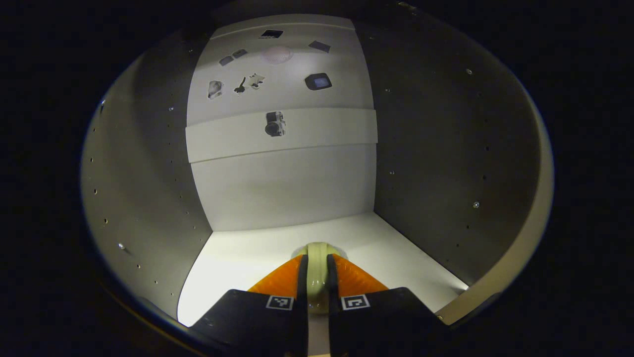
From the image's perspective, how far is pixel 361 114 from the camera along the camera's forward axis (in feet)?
0.866

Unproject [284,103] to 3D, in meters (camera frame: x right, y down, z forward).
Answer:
(-0.054, -0.150, 0.239)

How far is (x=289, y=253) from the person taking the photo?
0.221 meters

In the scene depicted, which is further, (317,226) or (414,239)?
(317,226)

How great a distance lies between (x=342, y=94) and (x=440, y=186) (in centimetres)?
23.9

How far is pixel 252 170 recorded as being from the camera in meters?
0.258

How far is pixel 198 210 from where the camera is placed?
0.234 meters

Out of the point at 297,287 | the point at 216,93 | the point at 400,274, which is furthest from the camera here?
the point at 216,93

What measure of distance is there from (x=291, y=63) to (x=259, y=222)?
35.6 centimetres

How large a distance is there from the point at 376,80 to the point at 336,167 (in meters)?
0.213

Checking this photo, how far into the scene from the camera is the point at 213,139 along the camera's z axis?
0.739 ft

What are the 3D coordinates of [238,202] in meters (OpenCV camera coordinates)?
(-0.143, 0.045, 0.267)

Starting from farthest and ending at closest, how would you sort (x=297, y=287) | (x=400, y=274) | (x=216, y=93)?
(x=216, y=93)
(x=400, y=274)
(x=297, y=287)

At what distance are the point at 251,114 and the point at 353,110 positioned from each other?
18.2 cm

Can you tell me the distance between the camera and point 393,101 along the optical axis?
206mm

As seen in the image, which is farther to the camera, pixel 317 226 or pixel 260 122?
pixel 317 226

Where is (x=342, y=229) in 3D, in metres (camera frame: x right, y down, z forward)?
(0.049, 0.105, 0.282)

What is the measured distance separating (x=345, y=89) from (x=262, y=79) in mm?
155

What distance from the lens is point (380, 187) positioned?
301mm

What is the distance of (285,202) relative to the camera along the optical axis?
0.288m

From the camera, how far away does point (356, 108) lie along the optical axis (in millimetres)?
261

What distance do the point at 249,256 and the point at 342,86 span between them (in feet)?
1.234

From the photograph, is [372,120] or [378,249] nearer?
[378,249]
